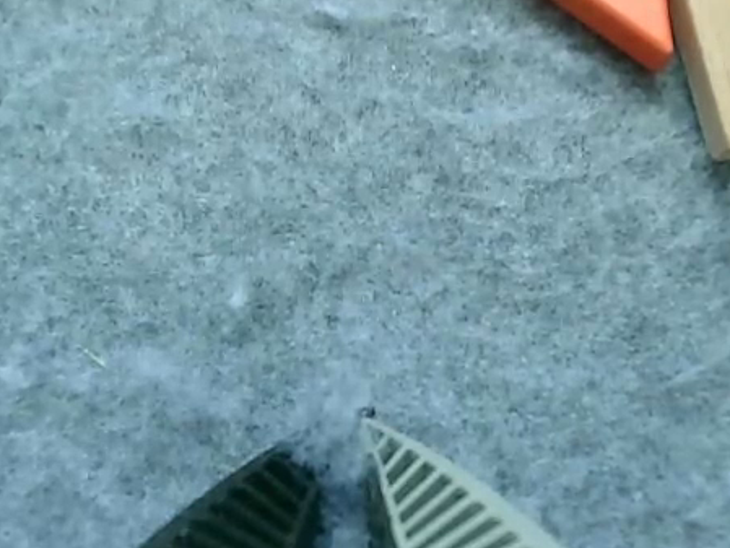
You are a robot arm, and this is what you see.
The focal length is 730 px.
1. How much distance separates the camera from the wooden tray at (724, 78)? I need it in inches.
Roughly 4.9 in
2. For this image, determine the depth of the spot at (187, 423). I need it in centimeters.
Roughly 13.4 cm
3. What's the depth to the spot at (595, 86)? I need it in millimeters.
Roughly 135 mm
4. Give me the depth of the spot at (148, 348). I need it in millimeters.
Roughly 137 mm
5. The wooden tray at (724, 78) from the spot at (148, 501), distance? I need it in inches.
Roughly 4.9 in
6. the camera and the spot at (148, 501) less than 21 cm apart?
Yep
